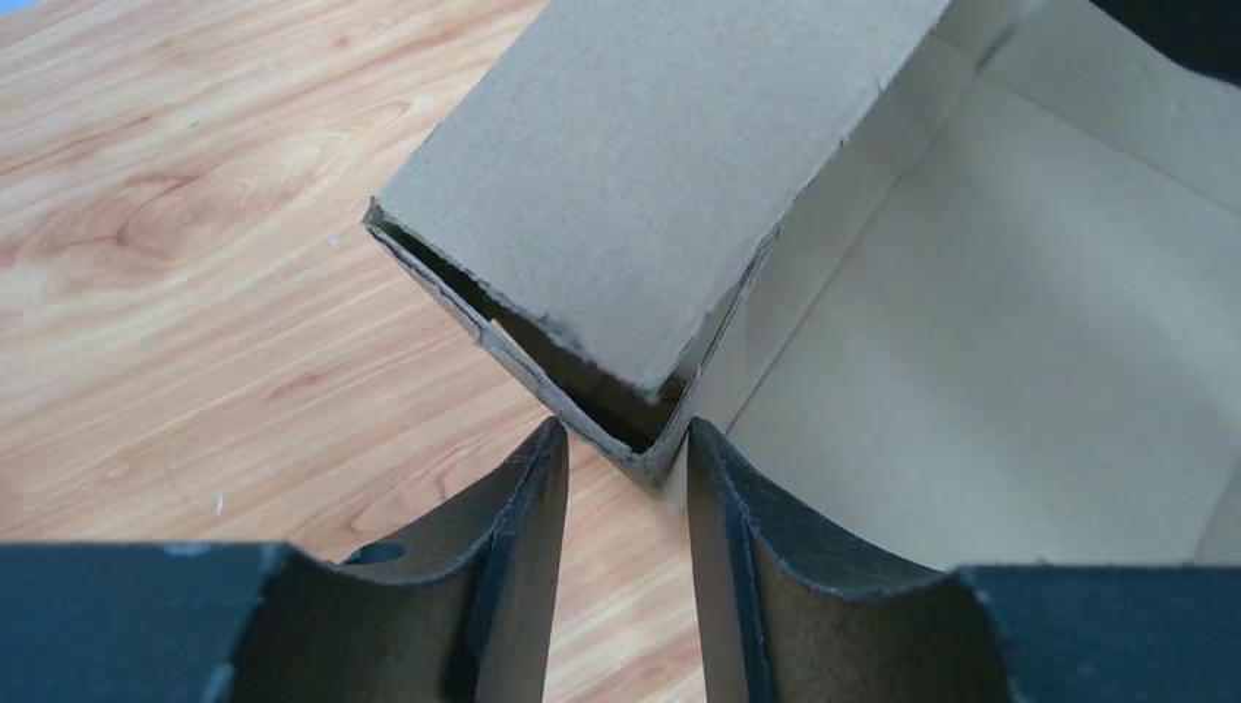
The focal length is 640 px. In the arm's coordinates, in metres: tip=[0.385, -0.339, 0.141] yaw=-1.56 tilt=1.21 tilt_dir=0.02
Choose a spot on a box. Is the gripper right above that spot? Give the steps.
Box: at (842, 226)
Going straight down, the gripper lands at: (626, 431)
Error right in the picture ~ 0.099 m
Error up in the picture ~ 0.125 m
Picture right, in the arm's axes = (cos(yaw), sin(yaw)) = (cos(-1.56), sin(-1.56)) = (0.011, -1.000)
Picture up, in the arm's axes = (-sin(yaw), cos(yaw)) = (1.000, 0.011)
Move = error right * picture right + error up * picture up = 0.099 * (0.011, -1.000) + 0.125 * (1.000, 0.011) = (0.126, -0.098) m
Goal = tip + move = (0.385, -0.339) + (0.126, -0.098) = (0.511, -0.437) m
Length of the move = sqrt(0.126**2 + (-0.098)**2) = 0.160 m
Lined up (within 0.02 m)? 0.160 >= 0.02, so no
